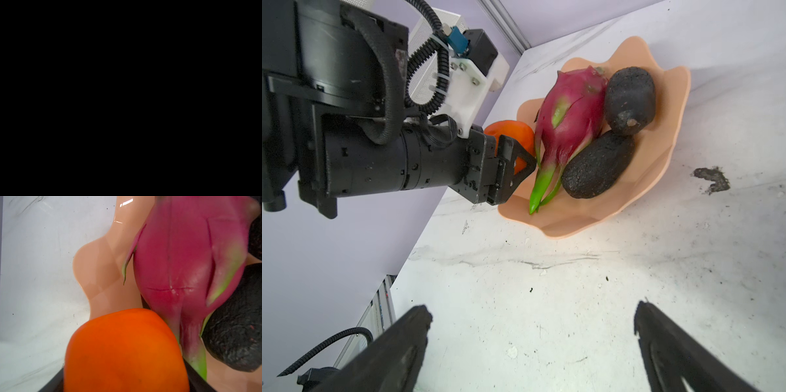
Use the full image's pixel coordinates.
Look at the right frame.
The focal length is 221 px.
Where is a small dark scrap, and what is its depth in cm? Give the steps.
Location: (714, 176)
Endpoints: (703, 168), (721, 191)
Span in pixels = sqrt((721 - 703)^2 + (191 - 168)^2) = 29 px
Physical span: about 2.7 cm
Distance = focal length * physical span / span in pixels = 221 * 2.7 / 29 = 20.6 cm
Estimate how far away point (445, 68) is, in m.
0.17
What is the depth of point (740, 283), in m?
0.17
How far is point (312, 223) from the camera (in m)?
0.47
